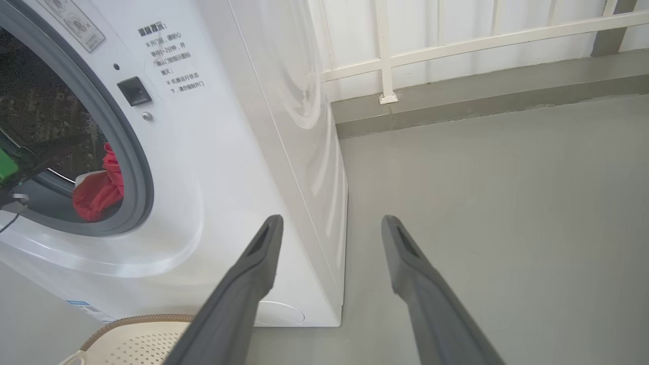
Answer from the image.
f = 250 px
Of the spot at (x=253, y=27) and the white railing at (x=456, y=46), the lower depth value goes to the spot at (x=253, y=27).
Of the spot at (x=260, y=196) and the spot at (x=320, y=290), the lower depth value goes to the spot at (x=260, y=196).
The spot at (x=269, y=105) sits 0.234 m from the camera.
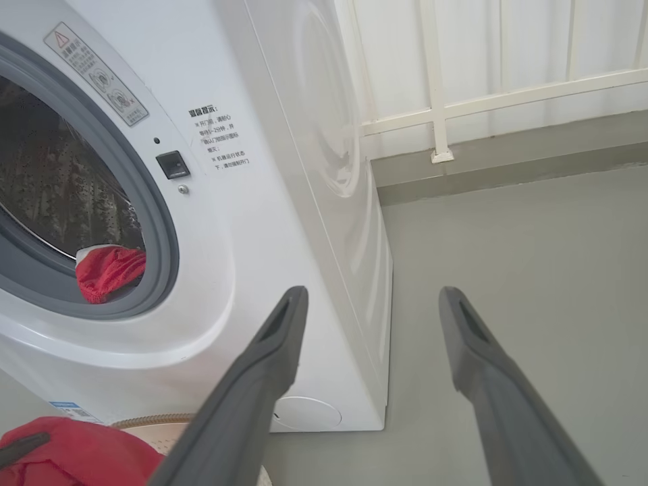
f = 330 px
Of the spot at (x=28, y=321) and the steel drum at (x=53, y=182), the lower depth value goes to the spot at (x=28, y=321).
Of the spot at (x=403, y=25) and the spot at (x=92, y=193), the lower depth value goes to the spot at (x=92, y=193).
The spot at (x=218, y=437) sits 0.058 m from the camera.
